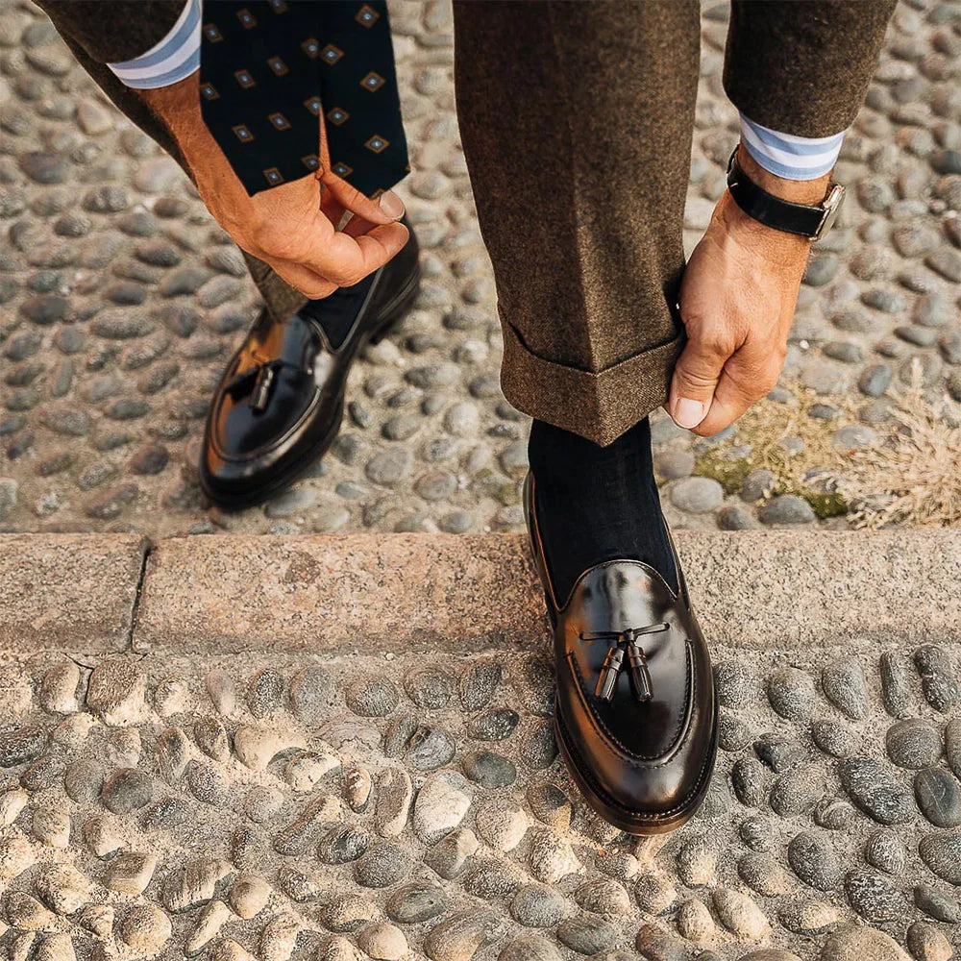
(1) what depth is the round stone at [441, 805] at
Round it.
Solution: Approximately 116 cm.
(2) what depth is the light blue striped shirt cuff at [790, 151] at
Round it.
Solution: Approximately 100 cm.
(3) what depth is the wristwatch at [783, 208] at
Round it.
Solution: Approximately 102 cm.
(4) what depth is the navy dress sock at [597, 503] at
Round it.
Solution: Approximately 118 cm.
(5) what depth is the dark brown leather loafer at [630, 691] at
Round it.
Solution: Approximately 113 cm.
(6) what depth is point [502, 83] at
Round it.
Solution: Approximately 94 cm.
